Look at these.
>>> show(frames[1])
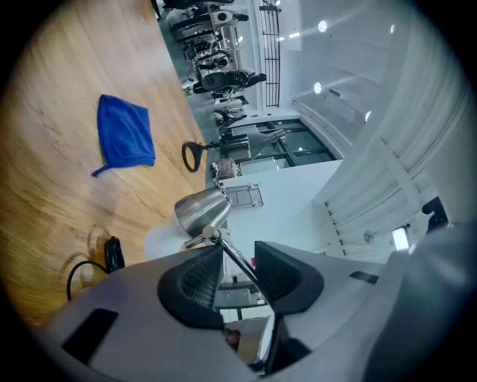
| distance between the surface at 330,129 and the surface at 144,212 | 17.9 feet |
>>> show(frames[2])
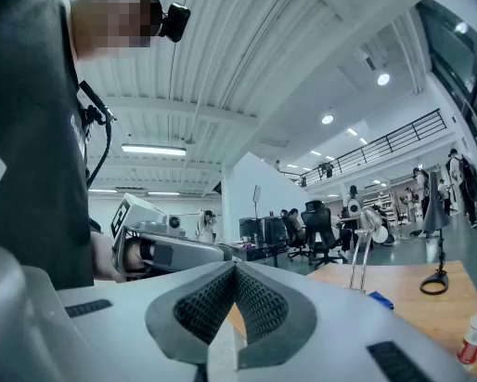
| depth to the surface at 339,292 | 0.2 feet |
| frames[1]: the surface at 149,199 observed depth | 0.7 feet |
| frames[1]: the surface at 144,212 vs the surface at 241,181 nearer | The surface at 144,212 |
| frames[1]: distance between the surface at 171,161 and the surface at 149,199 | 0.6 feet |
